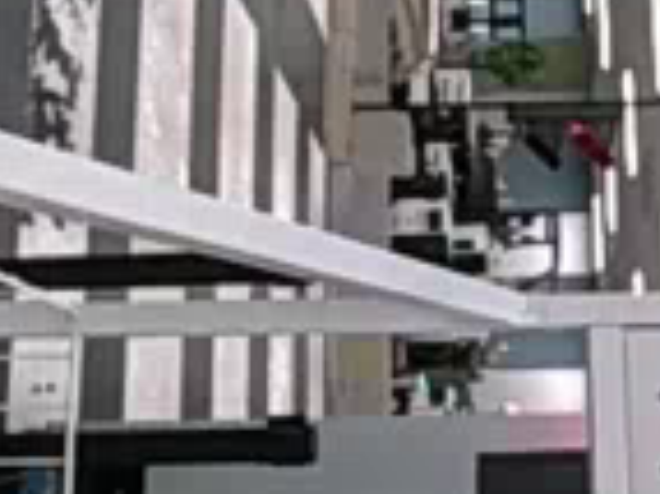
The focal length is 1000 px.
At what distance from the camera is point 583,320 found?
1.455 ft

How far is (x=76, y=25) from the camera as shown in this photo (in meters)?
3.02

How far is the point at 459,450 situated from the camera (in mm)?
2138

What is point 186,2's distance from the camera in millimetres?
4076

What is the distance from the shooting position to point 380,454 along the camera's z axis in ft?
7.11

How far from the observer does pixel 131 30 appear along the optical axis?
11.357 feet

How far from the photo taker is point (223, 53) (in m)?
4.52

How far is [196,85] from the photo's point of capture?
4147 millimetres

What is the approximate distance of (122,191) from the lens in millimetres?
298
